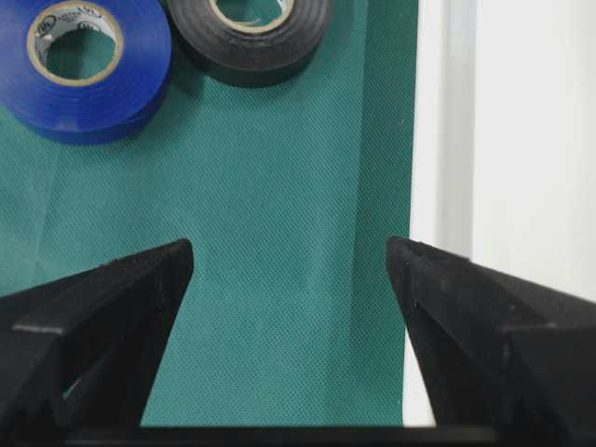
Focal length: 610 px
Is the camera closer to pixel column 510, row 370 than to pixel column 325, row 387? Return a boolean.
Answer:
true
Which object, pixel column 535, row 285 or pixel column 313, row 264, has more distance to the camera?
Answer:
pixel column 313, row 264
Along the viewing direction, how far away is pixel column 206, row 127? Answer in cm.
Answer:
25.8 cm
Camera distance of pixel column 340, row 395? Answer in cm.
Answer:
24.8 cm
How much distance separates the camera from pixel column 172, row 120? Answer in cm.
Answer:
25.6 cm
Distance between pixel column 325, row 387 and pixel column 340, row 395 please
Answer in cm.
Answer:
0.7 cm
